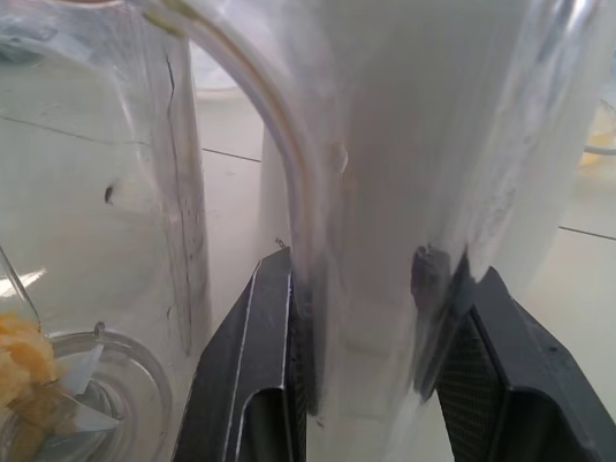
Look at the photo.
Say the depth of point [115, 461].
13.6 centimetres
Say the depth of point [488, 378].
6.2 centimetres
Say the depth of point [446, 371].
7.4 centimetres
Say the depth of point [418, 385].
7.5 centimetres
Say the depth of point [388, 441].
8.7 centimetres
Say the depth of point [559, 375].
6.3 centimetres
